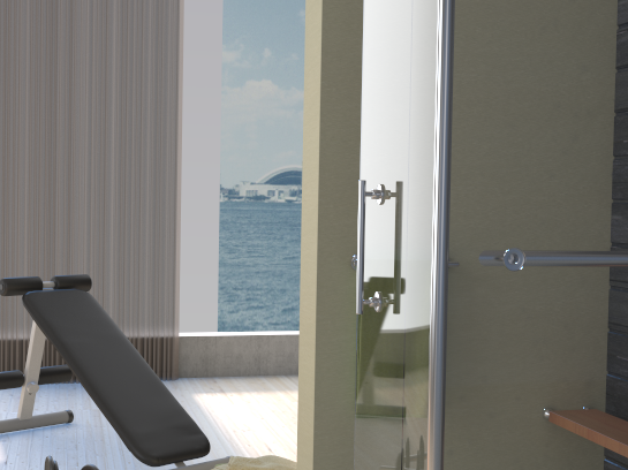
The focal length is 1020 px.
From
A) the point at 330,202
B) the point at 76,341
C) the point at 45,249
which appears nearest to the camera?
the point at 330,202

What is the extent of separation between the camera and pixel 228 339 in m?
6.50

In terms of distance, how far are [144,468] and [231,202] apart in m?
33.4

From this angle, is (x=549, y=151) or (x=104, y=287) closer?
(x=549, y=151)

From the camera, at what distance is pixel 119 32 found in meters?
6.20

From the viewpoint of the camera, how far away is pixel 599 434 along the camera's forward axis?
202 cm

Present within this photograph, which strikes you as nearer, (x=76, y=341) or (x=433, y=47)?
(x=433, y=47)

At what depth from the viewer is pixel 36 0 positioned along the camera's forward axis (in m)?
6.09

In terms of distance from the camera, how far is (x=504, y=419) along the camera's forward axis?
6.45 ft

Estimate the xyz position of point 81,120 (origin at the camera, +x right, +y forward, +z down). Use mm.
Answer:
(-1375, 6171, -680)

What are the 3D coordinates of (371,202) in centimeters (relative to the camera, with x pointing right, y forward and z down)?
(13, 234, -8)

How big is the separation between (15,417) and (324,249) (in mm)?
3053

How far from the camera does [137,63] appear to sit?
20.5ft

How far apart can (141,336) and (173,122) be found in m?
1.32

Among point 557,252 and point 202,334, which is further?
point 202,334

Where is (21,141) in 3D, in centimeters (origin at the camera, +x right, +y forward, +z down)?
(-170, 611, -55)

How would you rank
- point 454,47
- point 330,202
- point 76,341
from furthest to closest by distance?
1. point 76,341
2. point 330,202
3. point 454,47

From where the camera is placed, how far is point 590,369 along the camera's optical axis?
2004 mm

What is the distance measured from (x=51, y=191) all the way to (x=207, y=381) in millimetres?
1474

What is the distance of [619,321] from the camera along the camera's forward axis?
2017 millimetres

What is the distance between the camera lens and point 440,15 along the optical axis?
6.28ft

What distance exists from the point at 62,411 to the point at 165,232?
1.55 metres

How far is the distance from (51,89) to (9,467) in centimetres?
260
